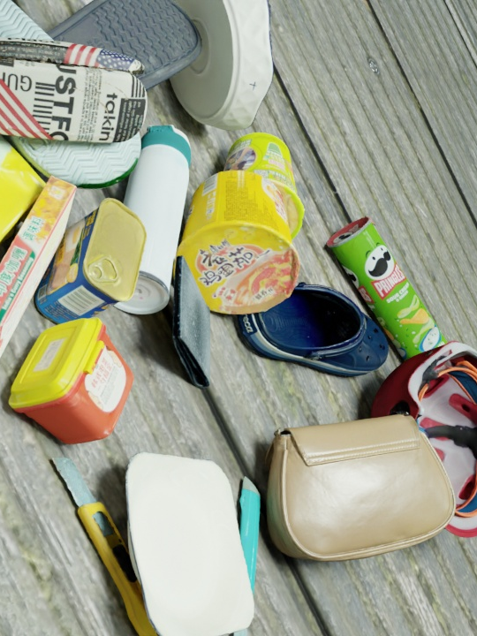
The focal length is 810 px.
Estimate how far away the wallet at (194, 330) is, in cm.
83.8
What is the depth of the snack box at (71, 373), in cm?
69.9
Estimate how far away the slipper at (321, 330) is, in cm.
100.4
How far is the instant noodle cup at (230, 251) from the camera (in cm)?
90.3
